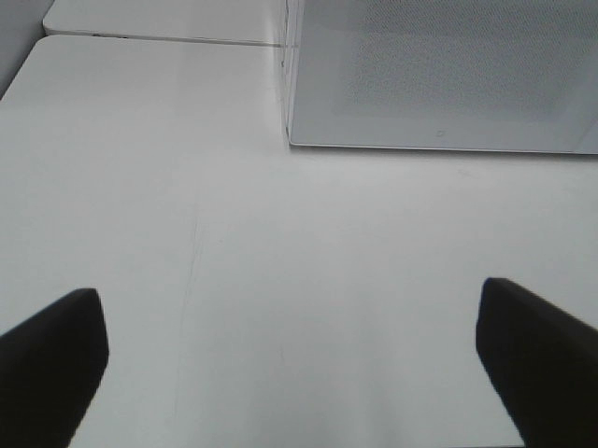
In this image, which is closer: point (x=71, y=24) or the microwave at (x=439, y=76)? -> the microwave at (x=439, y=76)
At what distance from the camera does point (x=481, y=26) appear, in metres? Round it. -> 0.44 m
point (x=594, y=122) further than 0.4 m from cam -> yes
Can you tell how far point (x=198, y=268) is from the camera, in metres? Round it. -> 0.43 m
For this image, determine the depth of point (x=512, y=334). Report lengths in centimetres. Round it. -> 11 cm
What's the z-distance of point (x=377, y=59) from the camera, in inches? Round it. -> 18 in
